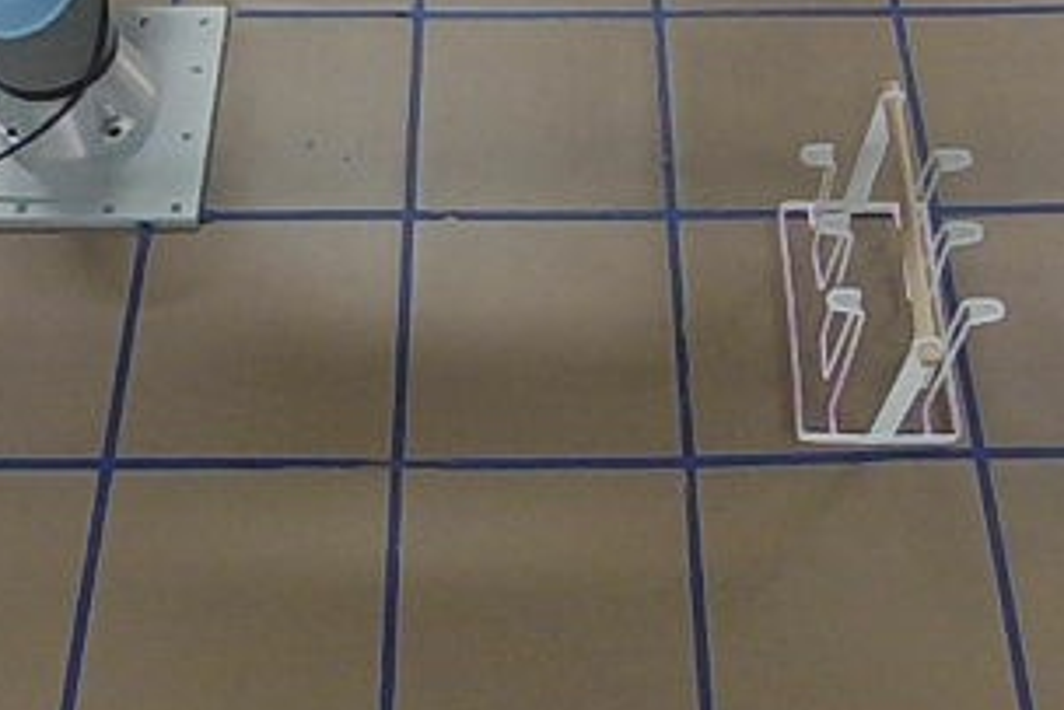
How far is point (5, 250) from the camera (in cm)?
116.1
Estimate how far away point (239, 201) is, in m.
1.190
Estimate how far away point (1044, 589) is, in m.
1.004
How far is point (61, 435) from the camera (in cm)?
107.5
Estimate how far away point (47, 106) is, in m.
1.141
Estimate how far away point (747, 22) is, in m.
1.289
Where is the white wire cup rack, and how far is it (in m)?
(876, 337), 1.115 m
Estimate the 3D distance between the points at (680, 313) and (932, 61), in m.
0.379
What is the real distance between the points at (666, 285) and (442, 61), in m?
0.327
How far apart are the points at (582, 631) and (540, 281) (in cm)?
31.1
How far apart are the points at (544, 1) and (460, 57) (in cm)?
11.0
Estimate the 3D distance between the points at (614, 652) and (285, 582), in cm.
26.2
